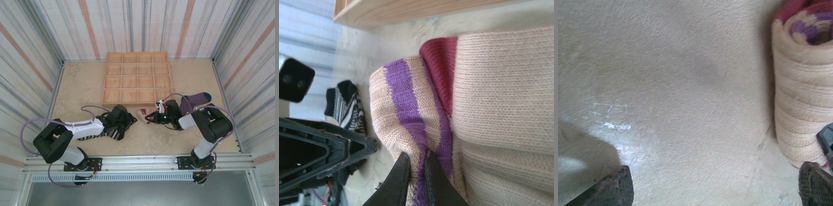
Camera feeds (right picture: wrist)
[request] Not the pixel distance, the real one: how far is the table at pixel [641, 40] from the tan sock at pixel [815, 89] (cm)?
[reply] Around 8.8 centimetres, point to point.
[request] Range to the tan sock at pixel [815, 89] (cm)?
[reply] Around 11.8 centimetres.
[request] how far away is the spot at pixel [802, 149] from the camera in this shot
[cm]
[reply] Roughly 14.4 centimetres.
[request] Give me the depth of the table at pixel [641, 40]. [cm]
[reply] Roughly 8.9 centimetres.
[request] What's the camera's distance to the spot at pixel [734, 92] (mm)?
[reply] Somewhere near 128 millimetres.
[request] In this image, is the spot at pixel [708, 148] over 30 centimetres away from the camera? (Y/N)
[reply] N
